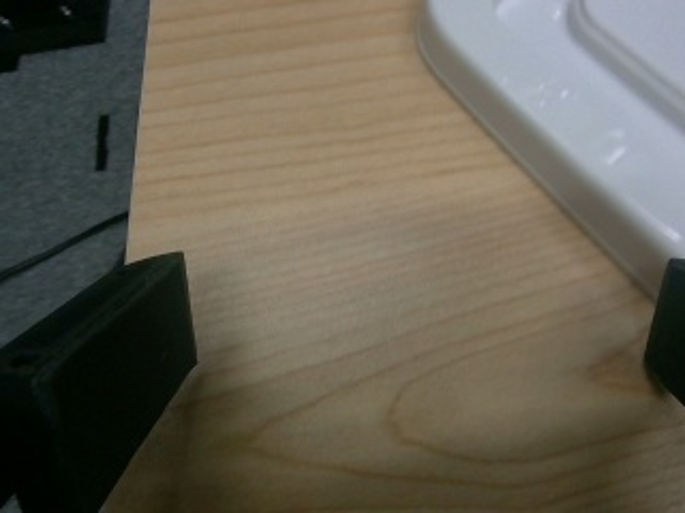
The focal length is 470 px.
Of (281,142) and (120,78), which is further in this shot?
(120,78)

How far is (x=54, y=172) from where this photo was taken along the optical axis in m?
0.94

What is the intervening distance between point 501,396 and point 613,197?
0.179 feet

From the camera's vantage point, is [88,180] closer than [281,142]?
No

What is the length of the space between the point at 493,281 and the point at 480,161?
0.03 meters

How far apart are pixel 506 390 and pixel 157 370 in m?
0.07

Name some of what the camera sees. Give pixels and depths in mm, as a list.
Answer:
- lid [673,137]: 116 mm

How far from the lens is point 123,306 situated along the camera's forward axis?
0.225 feet

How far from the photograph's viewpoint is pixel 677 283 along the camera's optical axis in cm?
7.4

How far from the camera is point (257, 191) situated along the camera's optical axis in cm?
12.3

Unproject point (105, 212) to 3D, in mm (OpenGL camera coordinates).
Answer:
(-435, 81, -891)

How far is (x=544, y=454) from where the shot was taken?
0.09 m

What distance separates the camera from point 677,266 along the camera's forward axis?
0.245ft

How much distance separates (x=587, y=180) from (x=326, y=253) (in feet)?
0.22

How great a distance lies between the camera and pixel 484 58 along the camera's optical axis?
12.7 centimetres

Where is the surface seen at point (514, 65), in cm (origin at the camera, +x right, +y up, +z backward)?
(4.8, 5.3, -12.6)

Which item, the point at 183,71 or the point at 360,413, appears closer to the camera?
the point at 360,413

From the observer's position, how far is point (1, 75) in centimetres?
109.0
